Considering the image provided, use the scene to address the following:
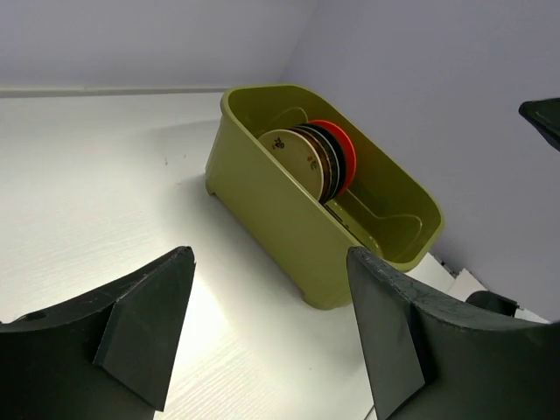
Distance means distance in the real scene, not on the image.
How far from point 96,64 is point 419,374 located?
2.385ft

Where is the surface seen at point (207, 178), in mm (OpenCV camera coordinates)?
(-125, -60, 573)

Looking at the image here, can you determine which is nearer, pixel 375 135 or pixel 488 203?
pixel 488 203

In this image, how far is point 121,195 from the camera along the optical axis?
50.4 cm

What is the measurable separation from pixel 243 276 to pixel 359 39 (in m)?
0.66

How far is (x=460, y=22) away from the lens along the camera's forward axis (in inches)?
27.14

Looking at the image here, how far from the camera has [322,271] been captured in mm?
480

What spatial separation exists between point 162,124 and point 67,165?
20.6 cm

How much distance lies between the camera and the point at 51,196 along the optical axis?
0.45m

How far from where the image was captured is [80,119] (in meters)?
0.57

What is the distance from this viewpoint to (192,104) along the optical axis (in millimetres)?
746

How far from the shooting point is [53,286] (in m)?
0.38

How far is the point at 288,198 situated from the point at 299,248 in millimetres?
78

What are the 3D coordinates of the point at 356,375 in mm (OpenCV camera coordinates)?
(106, 230, 488)

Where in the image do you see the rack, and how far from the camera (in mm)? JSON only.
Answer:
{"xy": [271, 210], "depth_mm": 498}

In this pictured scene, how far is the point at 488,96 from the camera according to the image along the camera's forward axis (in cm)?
69.6

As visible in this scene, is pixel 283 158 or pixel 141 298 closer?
pixel 141 298

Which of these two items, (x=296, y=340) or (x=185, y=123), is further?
(x=185, y=123)
